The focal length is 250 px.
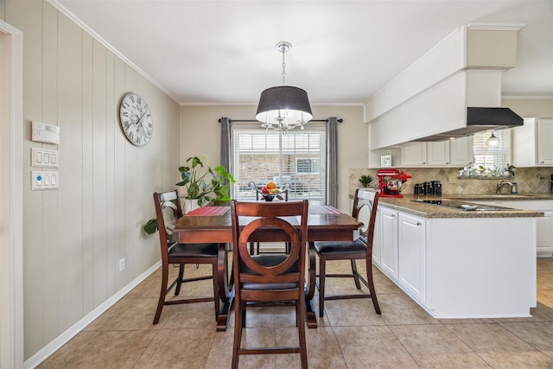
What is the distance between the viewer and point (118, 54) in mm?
2582

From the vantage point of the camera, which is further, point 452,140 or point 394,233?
point 452,140

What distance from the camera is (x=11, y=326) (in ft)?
4.83

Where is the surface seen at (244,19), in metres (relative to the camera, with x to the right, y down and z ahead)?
(-0.26, -1.34, 2.06)

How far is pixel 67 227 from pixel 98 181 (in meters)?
0.50

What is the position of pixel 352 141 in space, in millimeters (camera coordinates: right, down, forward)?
(1312, -750, 4387)

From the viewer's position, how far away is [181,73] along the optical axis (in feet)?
10.2

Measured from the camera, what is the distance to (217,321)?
209 cm

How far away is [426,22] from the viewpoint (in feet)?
6.87

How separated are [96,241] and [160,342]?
1063 mm

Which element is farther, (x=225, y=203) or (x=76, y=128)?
(x=225, y=203)

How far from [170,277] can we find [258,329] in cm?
164

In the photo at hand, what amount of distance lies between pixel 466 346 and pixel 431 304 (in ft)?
1.23

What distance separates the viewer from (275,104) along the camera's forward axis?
2182 millimetres

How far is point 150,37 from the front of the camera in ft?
7.63

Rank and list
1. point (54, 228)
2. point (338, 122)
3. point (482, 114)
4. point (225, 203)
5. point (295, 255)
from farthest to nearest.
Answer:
1. point (338, 122)
2. point (225, 203)
3. point (482, 114)
4. point (54, 228)
5. point (295, 255)

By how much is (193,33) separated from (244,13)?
554 millimetres

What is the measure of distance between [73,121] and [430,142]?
4057mm

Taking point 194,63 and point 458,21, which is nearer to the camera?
point 458,21

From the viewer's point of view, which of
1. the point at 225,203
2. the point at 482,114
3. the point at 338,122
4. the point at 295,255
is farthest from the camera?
the point at 338,122

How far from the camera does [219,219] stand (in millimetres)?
2111

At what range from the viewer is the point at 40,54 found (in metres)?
1.70

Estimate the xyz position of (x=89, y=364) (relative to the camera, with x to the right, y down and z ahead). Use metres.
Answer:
(-1.23, 1.18, 1.66)
